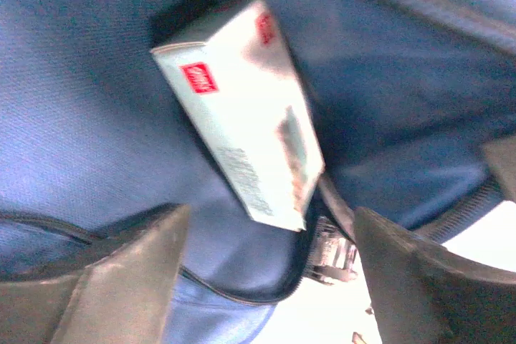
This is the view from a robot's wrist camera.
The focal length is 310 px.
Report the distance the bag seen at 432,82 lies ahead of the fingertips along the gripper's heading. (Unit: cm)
approx. 2 cm

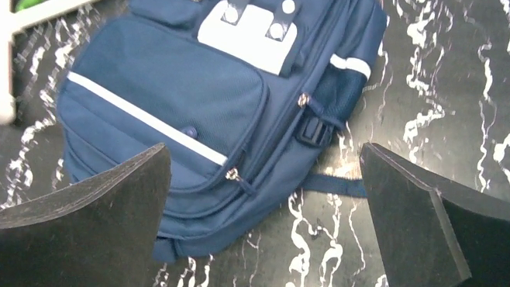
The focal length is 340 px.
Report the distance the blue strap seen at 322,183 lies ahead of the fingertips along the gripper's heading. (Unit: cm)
approx. 12 cm

